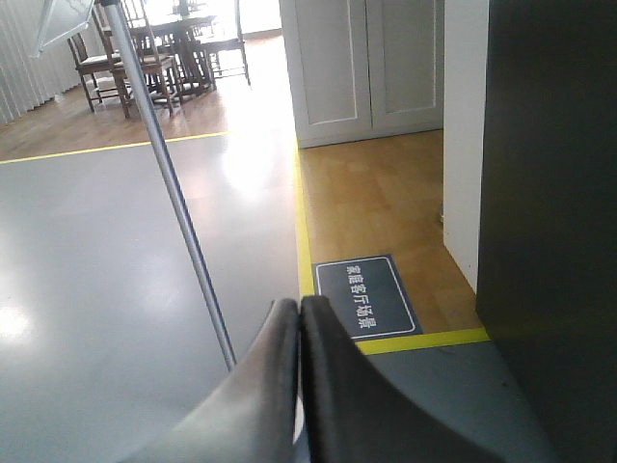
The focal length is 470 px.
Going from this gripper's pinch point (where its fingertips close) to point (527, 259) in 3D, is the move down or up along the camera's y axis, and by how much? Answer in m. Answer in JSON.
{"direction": "down", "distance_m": 0.080}

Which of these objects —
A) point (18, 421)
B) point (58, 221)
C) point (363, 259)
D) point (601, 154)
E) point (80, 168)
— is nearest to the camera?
point (601, 154)

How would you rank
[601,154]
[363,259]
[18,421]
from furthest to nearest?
[363,259] > [18,421] > [601,154]

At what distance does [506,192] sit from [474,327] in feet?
1.622

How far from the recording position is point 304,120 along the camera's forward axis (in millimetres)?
2920

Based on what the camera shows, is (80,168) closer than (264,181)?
No

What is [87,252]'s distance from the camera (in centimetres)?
216.6

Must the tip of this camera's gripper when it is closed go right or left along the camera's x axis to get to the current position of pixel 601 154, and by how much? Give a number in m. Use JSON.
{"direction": "right", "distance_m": 0.461}

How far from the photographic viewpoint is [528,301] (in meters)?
1.043

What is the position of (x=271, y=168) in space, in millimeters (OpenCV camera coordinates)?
(-148, -233, 2745)

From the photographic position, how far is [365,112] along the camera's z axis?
2890 mm

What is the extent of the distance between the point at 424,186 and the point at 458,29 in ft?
3.197

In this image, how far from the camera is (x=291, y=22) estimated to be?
265.6 centimetres

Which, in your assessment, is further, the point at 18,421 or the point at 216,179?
the point at 216,179

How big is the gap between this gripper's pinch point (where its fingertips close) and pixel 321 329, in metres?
0.026

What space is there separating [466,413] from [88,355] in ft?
3.756

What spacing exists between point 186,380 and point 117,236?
1.084 m

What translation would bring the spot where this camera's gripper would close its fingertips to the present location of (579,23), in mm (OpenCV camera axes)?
(434, -314, 613)

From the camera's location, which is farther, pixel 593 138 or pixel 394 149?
pixel 394 149

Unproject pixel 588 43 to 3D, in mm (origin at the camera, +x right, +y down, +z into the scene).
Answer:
(440, -248, 721)

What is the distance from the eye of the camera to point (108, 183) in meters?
2.905

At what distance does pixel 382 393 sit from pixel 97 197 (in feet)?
9.520

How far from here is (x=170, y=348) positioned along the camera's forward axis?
1.507 metres

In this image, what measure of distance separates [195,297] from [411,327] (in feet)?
2.535

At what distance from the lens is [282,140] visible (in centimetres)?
317.2

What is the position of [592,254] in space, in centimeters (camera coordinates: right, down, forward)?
(48.5, 7.5, 78.4)

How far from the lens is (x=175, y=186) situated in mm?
867
